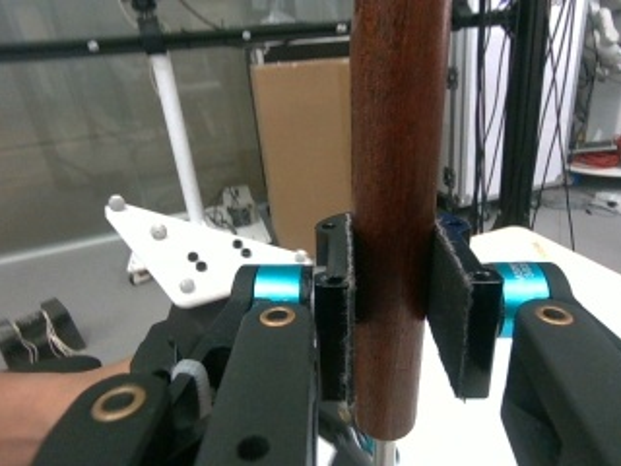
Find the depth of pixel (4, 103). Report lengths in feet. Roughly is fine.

7

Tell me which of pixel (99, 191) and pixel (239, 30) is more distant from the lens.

pixel (99, 191)

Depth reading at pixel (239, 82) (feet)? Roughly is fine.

8

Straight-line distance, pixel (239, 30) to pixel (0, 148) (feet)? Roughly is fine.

6

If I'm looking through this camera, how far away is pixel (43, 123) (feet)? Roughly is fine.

7

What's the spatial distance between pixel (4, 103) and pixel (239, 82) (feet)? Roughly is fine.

4

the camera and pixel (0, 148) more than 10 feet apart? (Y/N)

N.

